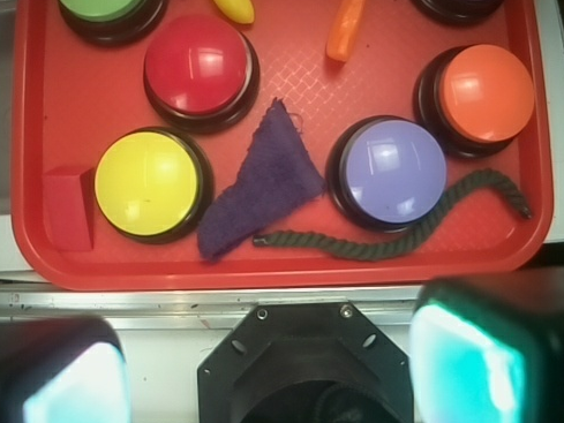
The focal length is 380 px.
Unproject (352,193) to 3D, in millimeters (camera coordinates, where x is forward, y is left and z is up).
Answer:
(264, -49, 13)

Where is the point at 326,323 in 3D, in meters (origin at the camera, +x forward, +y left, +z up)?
(0.267, -0.031, -0.078)

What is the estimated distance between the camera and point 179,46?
260mm

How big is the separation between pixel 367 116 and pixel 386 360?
17.9 centimetres

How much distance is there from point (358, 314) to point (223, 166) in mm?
146

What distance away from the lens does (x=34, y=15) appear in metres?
0.281

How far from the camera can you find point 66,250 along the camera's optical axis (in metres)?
0.283

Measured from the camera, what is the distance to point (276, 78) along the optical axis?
29.1cm

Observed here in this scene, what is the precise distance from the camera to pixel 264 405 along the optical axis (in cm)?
20.3

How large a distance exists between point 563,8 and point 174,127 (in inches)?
13.86

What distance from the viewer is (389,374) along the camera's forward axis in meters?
0.263

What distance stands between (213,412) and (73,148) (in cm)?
22.2

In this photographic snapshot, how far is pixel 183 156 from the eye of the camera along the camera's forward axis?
10.33 inches

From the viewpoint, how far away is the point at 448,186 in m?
0.293

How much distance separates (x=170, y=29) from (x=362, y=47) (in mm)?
147

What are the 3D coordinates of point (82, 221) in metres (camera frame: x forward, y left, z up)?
(0.277, 0.148, -0.008)

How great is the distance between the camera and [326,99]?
0.960 ft

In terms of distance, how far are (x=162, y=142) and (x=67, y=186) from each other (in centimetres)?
8.1
